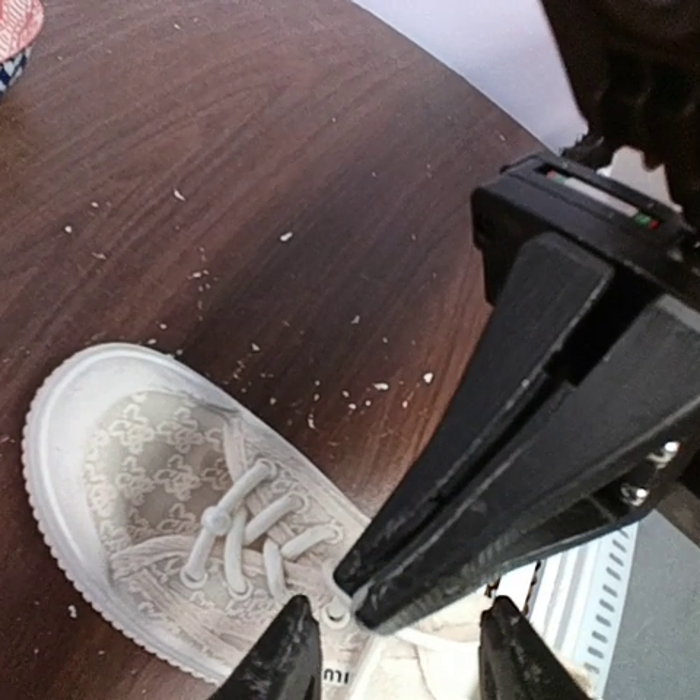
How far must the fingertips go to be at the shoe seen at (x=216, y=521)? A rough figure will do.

It measures 8 centimetres.

